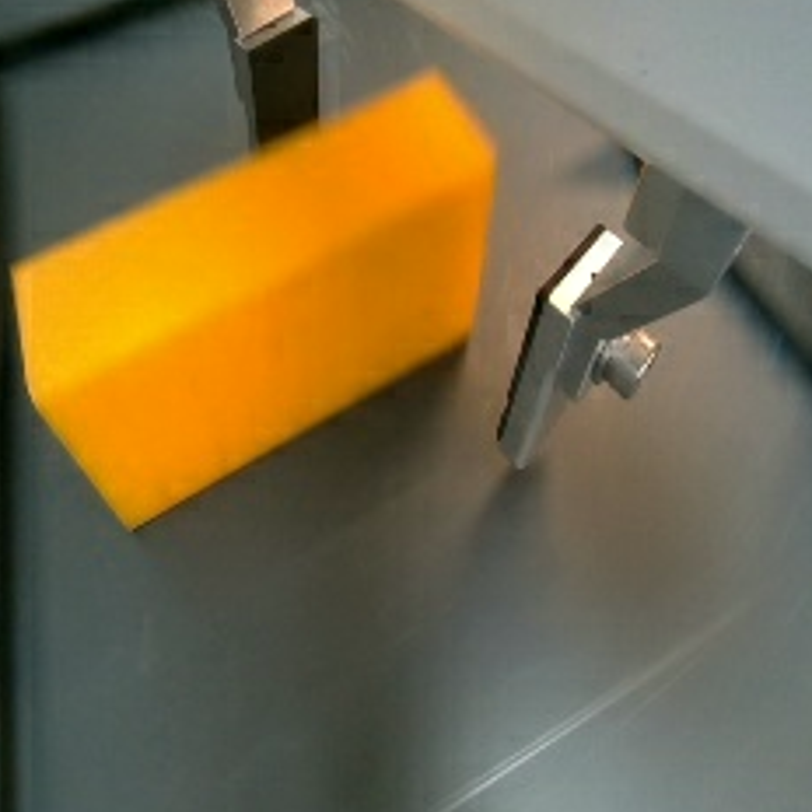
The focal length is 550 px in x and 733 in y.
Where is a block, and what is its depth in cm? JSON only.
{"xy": [173, 344], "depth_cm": 10.6}
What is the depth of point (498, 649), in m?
0.123
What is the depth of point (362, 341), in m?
0.135
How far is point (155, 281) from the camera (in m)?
0.109
